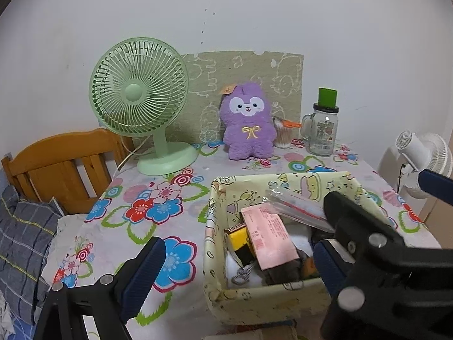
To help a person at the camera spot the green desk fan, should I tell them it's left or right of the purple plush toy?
left
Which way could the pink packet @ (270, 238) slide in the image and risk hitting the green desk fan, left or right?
left
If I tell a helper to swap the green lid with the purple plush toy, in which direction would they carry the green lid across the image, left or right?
left
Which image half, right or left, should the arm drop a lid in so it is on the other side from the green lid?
left
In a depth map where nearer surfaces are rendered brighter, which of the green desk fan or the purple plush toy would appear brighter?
the green desk fan
